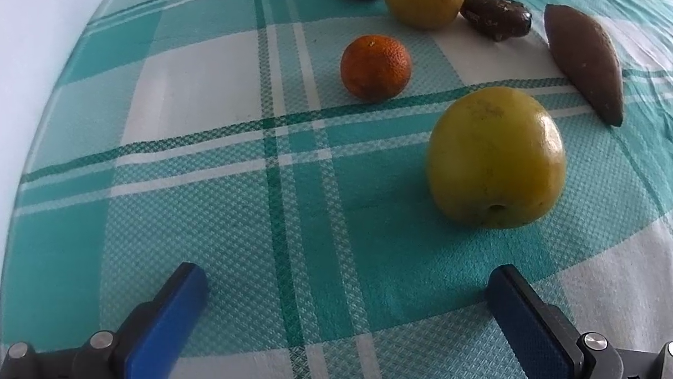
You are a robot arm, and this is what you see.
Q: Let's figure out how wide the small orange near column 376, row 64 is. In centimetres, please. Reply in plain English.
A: The width across the small orange near column 376, row 64 works out to 3 centimetres.
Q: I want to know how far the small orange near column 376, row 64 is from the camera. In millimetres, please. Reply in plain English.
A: The small orange near column 376, row 64 is at a depth of 140 millimetres.
